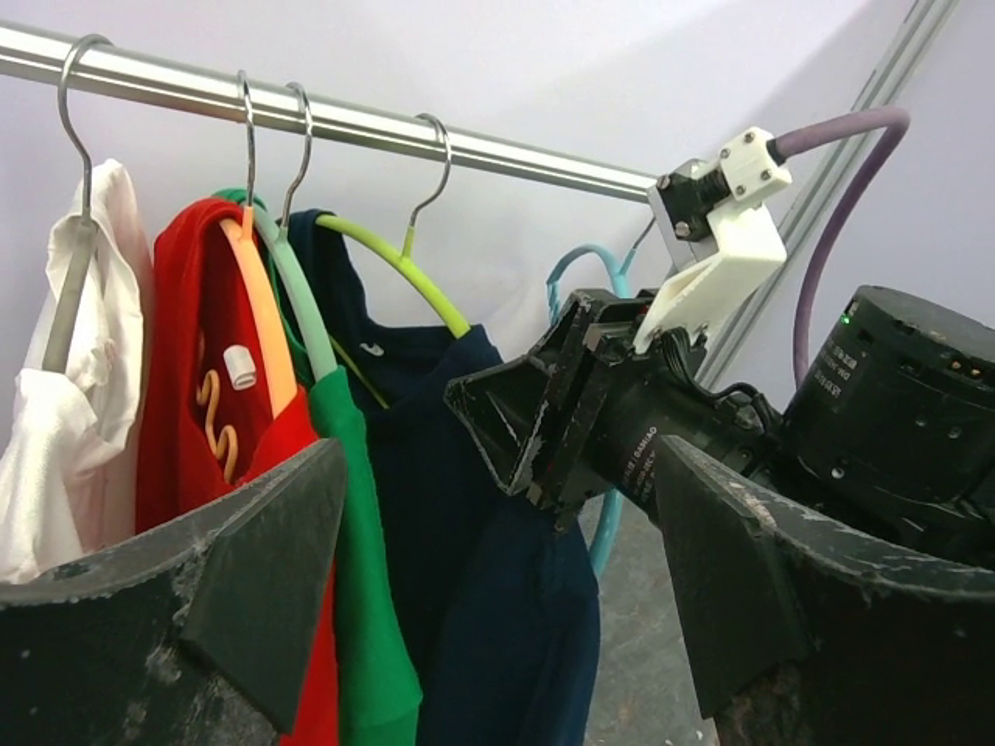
Is the gripper horizontally offset to the right of the metal rail at column 389, row 132? (Y/N)
Answer: Y
right or left: gripper position relative to the white garment at column 62, row 404 in the photo?
Answer: right
Toward the white garment at column 62, row 404 in the image: is the metal rail at column 389, row 132 moved up or down?
Answer: down
